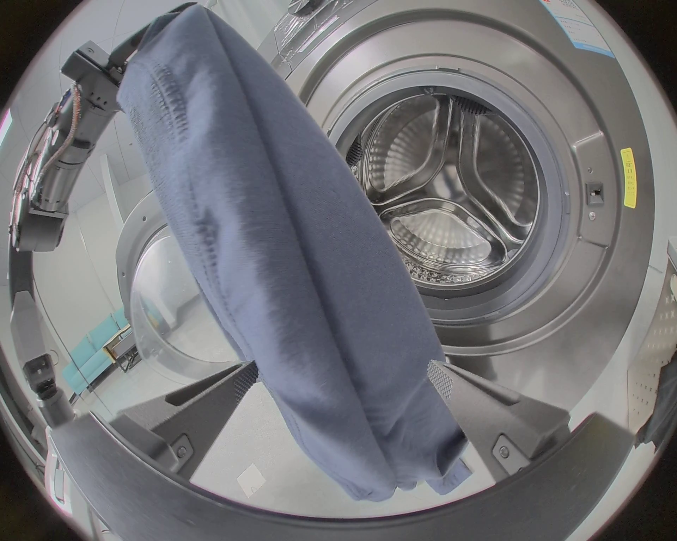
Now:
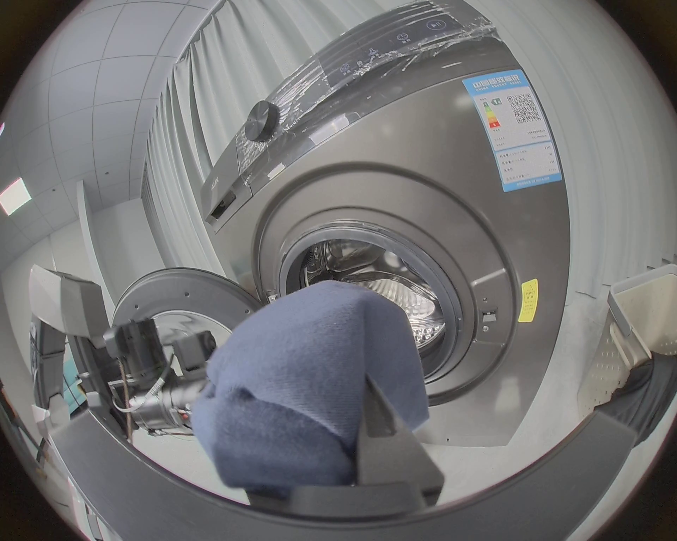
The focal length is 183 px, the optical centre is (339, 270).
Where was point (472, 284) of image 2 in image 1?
[573, 147]
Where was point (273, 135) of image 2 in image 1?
[324, 4]
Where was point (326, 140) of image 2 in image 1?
out of view
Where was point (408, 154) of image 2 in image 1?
out of view
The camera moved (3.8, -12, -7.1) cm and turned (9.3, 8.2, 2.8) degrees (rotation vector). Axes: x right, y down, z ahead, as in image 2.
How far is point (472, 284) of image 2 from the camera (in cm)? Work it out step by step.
Same point in image 1: (573, 147)
Lens distortion: too large to triangulate
Depth by eye ~ 17.9 cm
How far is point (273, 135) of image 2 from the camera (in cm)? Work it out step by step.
Same point in image 1: (324, 4)
Lens distortion: too large to triangulate
Depth by eye ~ 19.7 cm
